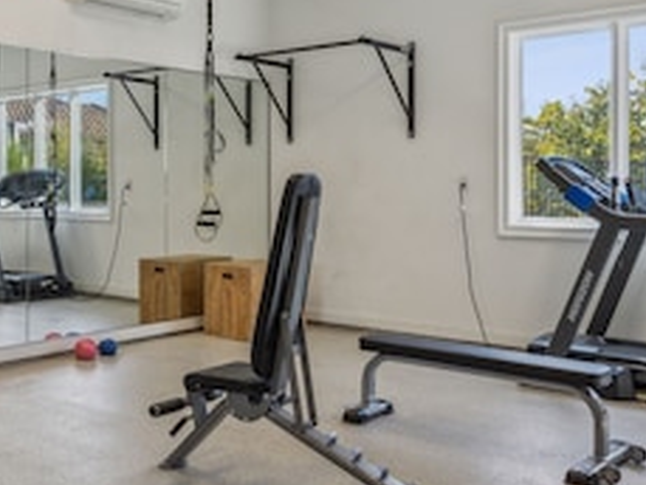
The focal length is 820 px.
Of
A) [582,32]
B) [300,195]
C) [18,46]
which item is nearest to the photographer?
[300,195]

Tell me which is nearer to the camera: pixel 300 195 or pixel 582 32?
pixel 300 195

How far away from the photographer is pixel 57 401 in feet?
14.6

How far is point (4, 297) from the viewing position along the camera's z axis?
226 inches

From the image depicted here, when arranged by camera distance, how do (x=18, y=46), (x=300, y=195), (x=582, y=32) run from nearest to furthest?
(x=300, y=195) → (x=18, y=46) → (x=582, y=32)

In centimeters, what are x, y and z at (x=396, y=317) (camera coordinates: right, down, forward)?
(53, 59, 701)

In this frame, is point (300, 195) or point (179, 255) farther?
point (179, 255)

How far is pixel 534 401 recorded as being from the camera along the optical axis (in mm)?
5111

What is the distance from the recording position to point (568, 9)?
6.22m

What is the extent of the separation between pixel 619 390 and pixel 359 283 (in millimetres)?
2447

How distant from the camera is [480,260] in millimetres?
6604

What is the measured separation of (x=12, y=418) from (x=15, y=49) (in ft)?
8.31

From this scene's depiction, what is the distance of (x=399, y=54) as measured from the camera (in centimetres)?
687

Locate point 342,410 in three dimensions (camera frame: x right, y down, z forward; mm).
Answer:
(67, 899, 4637)

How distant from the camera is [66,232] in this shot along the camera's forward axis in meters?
6.19

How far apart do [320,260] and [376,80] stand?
63.5 inches

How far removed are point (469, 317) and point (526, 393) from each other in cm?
140

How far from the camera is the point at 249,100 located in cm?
740

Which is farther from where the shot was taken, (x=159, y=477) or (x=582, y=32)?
(x=582, y=32)

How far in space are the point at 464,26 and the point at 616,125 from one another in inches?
50.8

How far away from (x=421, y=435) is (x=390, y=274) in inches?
110

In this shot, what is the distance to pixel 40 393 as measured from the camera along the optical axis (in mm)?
4622

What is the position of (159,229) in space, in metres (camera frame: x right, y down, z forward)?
(-1.39, -0.11, 6.82)
